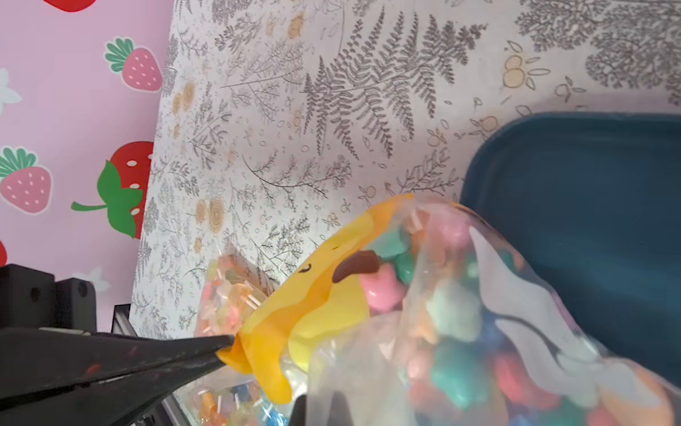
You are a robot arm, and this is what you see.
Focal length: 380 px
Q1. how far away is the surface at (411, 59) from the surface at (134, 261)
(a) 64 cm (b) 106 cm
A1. a

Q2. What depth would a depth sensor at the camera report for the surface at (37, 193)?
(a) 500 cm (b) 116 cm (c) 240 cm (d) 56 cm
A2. d

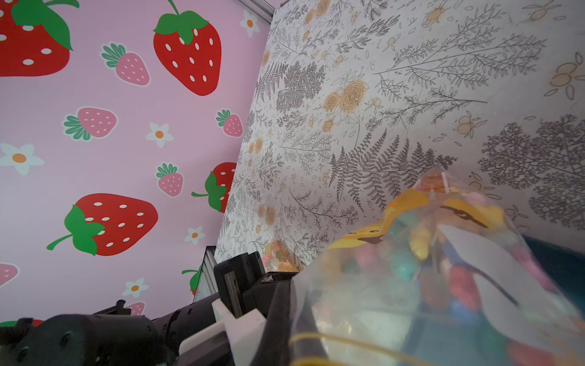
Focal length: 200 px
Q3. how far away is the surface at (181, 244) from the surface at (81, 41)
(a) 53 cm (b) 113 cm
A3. a

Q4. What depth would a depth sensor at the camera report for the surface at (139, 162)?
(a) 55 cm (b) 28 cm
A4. a

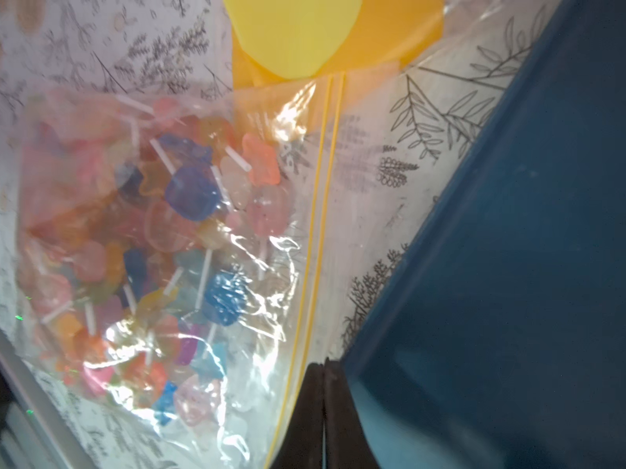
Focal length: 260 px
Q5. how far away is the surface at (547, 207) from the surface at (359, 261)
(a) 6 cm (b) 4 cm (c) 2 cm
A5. a

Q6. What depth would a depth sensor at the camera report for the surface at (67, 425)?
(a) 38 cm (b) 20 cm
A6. b

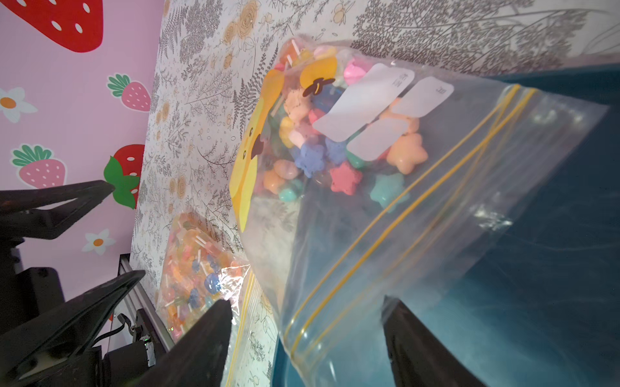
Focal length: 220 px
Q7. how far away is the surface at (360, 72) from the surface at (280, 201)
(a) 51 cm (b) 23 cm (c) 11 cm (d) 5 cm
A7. c

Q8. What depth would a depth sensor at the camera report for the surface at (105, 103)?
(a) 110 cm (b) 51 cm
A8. b

